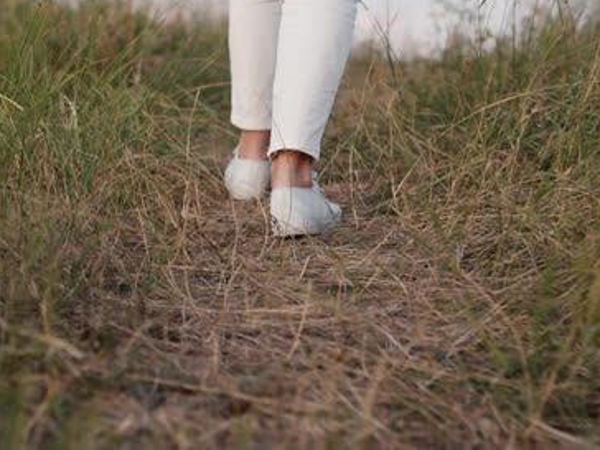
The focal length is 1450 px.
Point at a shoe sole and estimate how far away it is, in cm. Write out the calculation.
Location: (299, 231)
Edge pixels: (272, 229), (338, 226)
Span in pixels = √((338 - 272)² + (229 - 226)²) = 66 px
Actual span ≈ 10.5 cm
Distance = focal length · actual span / span in pixels = 1450 · 10.5 / 66 = 230.7 cm
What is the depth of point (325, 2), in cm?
223.0
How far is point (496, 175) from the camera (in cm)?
231.7
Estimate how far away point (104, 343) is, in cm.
181.4
